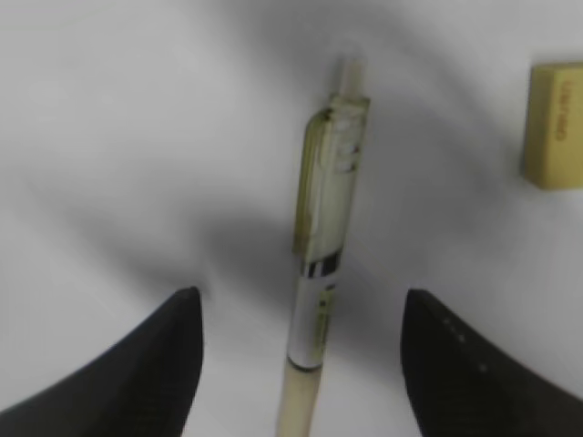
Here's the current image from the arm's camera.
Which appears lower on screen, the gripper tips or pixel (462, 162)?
the gripper tips
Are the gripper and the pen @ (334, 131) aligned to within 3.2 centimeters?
no
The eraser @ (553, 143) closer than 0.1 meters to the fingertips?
yes
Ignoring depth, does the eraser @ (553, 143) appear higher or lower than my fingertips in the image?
higher
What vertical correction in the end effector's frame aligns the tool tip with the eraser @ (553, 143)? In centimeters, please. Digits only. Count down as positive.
-4.4
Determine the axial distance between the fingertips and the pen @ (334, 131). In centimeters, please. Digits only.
1.8
